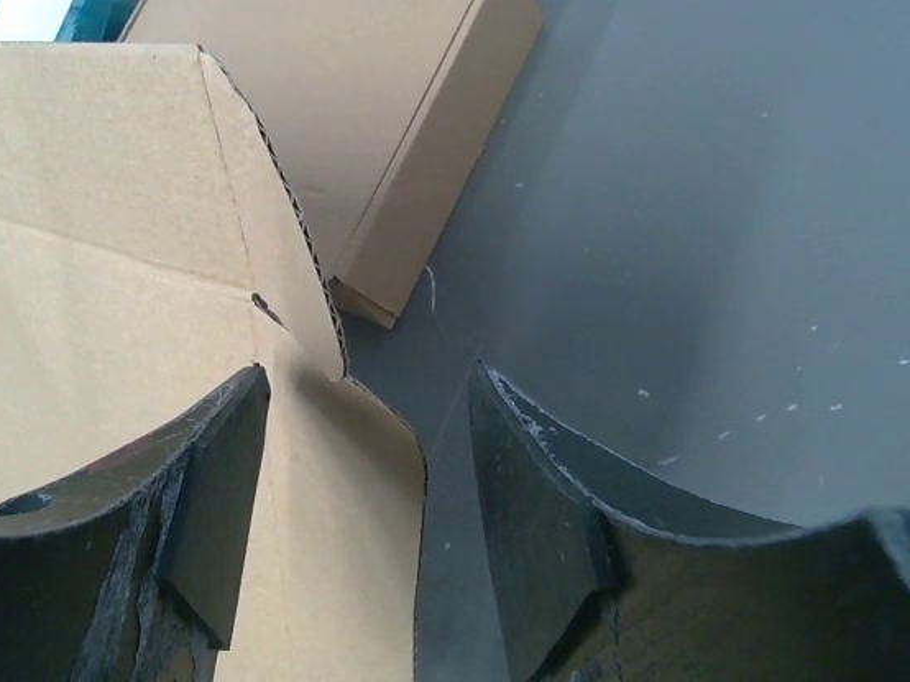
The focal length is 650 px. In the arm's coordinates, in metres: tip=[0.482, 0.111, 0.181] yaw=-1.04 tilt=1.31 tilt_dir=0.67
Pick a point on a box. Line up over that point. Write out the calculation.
Box: at (375, 50)
Where the gripper would land: (539, 470)
Offset right in the image ≈ -0.046 m
Offset up in the image ≈ 0.196 m
Image right, in the arm's axes = (cos(yaw), sin(yaw)) = (cos(-1.04), sin(-1.04)) = (0.506, -0.862)
Image up, in the arm's axes = (-sin(yaw), cos(yaw)) = (0.862, 0.506)
Move = offset right * image right + offset up * image up = -0.046 * (0.506, -0.862) + 0.196 * (0.862, 0.506) = (0.146, 0.139) m
Target = tip + move = (0.482, 0.111) + (0.146, 0.139) = (0.628, 0.250) m
Length of the move = sqrt(0.146^2 + 0.139^2) = 0.202 m
Lined up before moving (within 0.02 m)? 0.202 >= 0.02, so no
